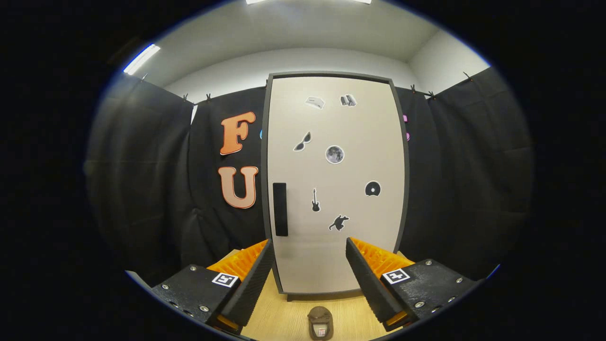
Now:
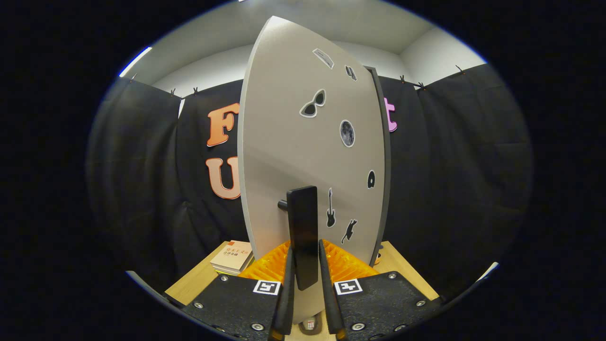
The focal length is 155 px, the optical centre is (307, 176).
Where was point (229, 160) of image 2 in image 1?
[242, 169]
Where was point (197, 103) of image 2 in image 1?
[210, 109]
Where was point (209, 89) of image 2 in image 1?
[222, 96]
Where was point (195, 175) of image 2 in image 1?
[206, 182]
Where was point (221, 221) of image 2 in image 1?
[231, 230]
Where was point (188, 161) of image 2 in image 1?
[200, 168]
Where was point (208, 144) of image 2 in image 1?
[221, 152]
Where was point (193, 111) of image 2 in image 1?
[206, 117]
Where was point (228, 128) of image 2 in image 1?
[242, 137]
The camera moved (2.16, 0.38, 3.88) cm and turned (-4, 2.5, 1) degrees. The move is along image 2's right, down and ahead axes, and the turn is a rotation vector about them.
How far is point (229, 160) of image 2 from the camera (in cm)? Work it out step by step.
Match in image 1: (242, 169)
Lens distortion: too large to triangulate
Estimated depth: about 82.3 cm
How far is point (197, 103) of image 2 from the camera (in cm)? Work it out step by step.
Match in image 1: (210, 109)
Lens distortion: too large to triangulate
Estimated depth: about 79.1 cm
